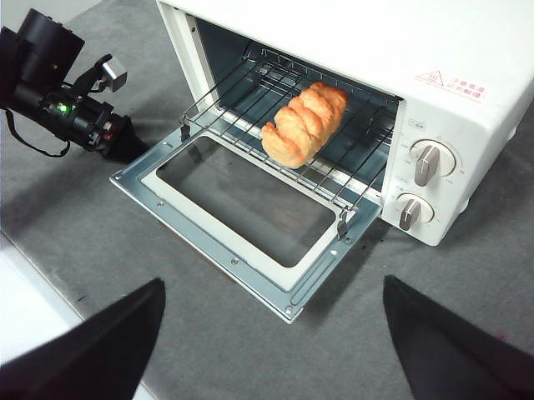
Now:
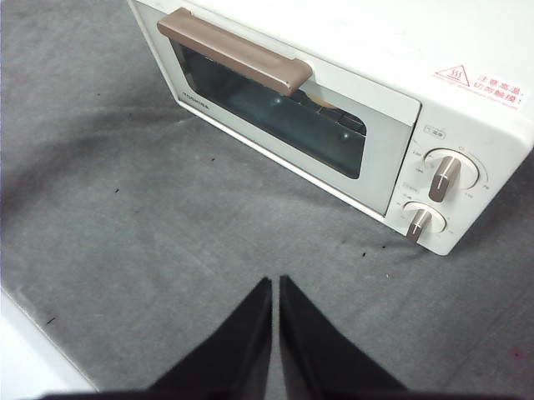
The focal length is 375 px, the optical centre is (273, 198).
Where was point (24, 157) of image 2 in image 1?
[64, 159]
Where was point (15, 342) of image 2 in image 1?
[48, 316]
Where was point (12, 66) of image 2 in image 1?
hidden
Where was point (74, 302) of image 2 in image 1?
[103, 283]
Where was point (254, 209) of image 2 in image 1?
[265, 207]
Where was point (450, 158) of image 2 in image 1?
[431, 147]
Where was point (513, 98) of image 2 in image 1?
[478, 95]
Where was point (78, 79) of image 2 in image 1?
[113, 95]
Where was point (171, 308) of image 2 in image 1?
[189, 290]
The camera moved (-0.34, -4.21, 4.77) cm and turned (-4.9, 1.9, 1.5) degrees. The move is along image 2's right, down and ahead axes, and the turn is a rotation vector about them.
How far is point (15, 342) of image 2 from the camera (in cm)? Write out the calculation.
Match in image 1: (48, 316)
Lens distortion: small
With the camera's turn undone = (48, 316) rotated by (4.9, -1.9, -1.5) degrees = (39, 290)
Parallax in y = 290 − 342 = -52 px
Pixels from centre = 290 − 198 = 92 px
Depth = (focal length × move down − pixels from centre × move ahead) / parallax = (375 × (-4.21) − 92 × 4.77) / (-52) = (-1578.75 − 438.84) / (-52) = -2017.59 / (-52) = 38.8 cm
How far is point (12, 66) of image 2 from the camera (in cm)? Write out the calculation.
Match in image 1: hidden, so can't triangulate
Depth ≈ 60.1 cm
